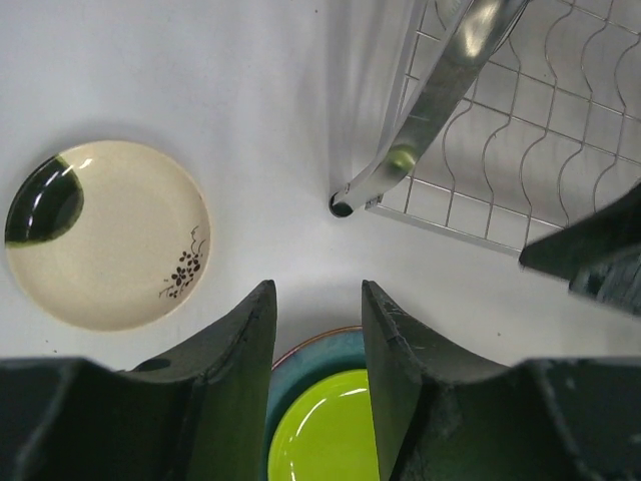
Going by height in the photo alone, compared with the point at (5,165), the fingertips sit lower.
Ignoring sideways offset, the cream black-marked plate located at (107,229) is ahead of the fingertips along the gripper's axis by 13.0 cm.
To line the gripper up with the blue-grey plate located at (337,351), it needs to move 1.4 cm right.
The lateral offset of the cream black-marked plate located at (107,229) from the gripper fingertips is 17.4 cm left.
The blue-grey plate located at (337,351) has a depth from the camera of 32.8 cm.
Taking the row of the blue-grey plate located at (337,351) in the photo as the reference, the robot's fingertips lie above it.
